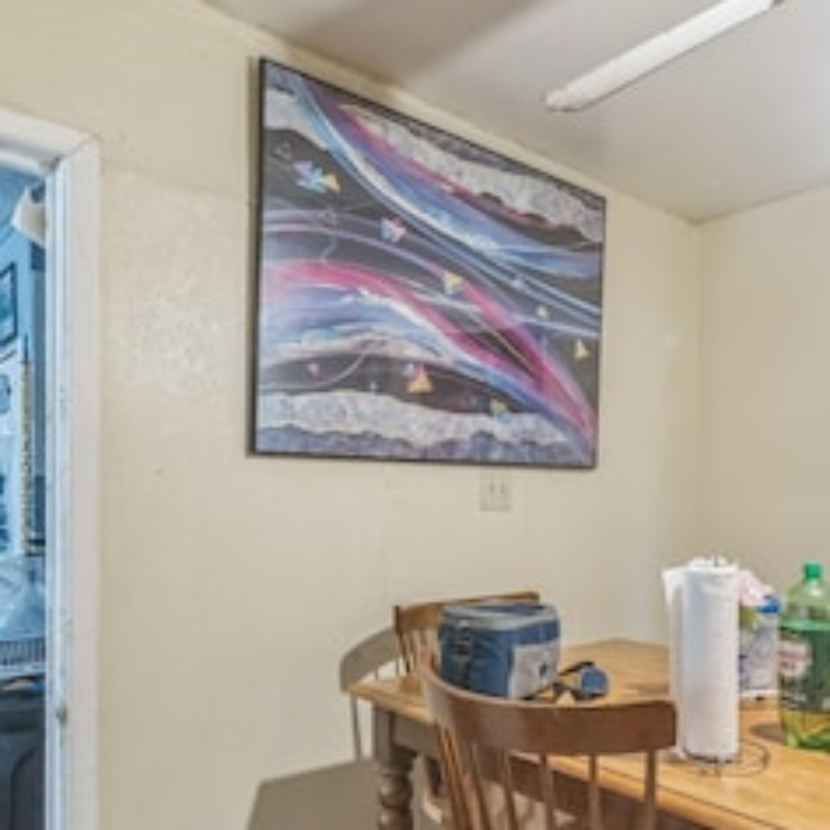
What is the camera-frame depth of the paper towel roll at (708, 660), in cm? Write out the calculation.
Edge pixels: (703, 557), (703, 763)
Physical size across the line of sight ≈ 32.4 cm
Apparent size = 763 - 557 = 206 px
Focal length ≈ 800 px
Depth = focal length · physical size / apparent size = 800 · 32.4 / 206 = 125.8 cm
